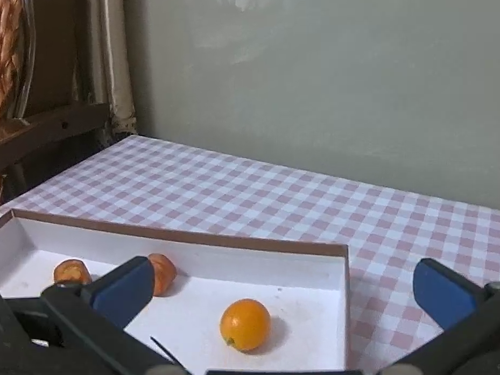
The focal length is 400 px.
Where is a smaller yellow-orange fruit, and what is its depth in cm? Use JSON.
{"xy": [164, 270], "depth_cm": 30.4}
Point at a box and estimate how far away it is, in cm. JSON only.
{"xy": [299, 280], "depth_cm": 31.1}
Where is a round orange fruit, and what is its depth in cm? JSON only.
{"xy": [245, 324], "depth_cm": 24.8}
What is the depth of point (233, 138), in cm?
62.5
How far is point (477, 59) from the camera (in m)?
0.411
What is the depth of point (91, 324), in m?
0.069
